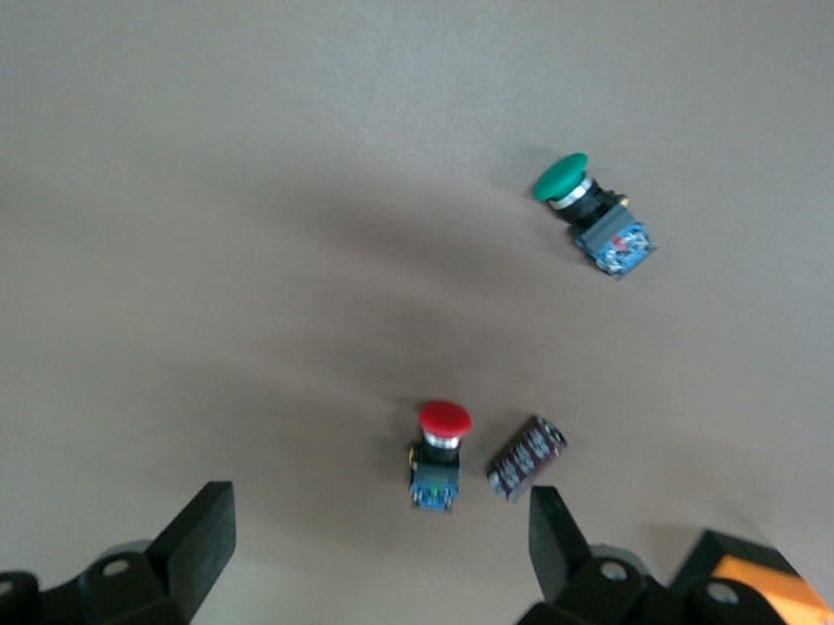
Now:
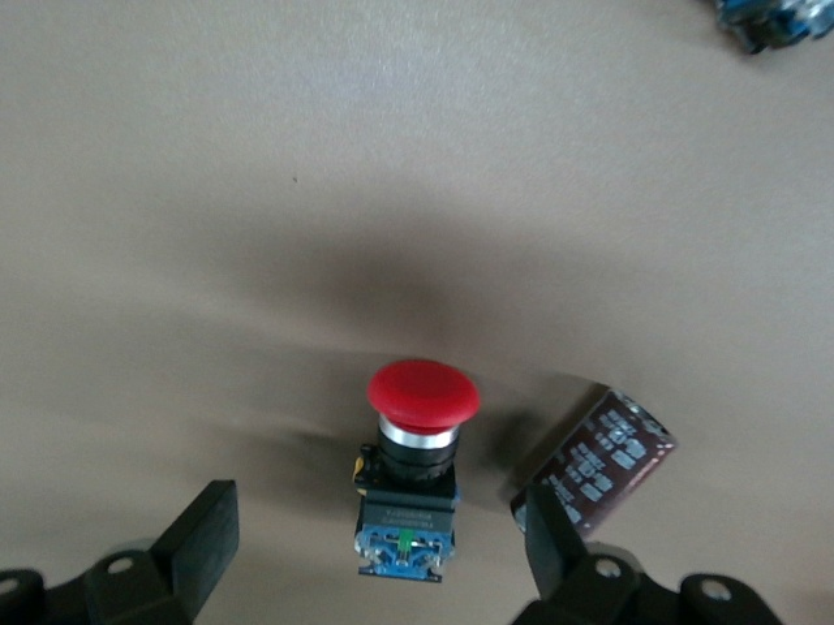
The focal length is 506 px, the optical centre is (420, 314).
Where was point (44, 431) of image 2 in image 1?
[248, 432]
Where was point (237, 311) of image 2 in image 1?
[352, 376]
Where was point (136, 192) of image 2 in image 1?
[307, 321]
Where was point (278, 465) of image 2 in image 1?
[367, 451]
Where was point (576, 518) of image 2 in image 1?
[517, 481]
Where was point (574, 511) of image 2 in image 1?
[516, 477]
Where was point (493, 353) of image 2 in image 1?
[479, 398]
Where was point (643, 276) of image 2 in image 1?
[553, 364]
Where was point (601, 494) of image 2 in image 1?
[529, 470]
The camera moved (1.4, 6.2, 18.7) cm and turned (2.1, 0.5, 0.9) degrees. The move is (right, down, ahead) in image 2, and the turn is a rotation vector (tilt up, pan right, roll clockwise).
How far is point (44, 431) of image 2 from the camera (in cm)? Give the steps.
Same point in image 1: (248, 432)
Lens distortion: small
With the camera's turn undone = (248, 432) rotated by (-2.1, -0.5, -0.9) degrees = (243, 455)
Shift in x = 243 − 44 = 199 px
Pixels from centre = 243 − 420 = -177 px
Depth = (focal length × move right − pixels from centre × move ahead) / shift = (506 × 1.4 − (-177) × 18.7) / 199 = (708.4 − (-3309.9)) / 199 = 4018.3 / 199 = 20.2 cm
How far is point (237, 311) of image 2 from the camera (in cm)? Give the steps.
Same point in image 1: (352, 376)
Lens distortion: small
With the camera's turn undone = (352, 376) rotated by (-2.1, -0.5, -0.9) degrees = (348, 396)
Shift in x = 348 − 237 = 111 px
Pixels from centre = 348 − 420 = -72 px
Depth = (focal length × move right − pixels from centre × move ahead) / shift = (506 × 1.4 − (-72) × 18.7) / 111 = (708.4 − (-1346.4)) / 111 = 2054.8 / 111 = 18.5 cm
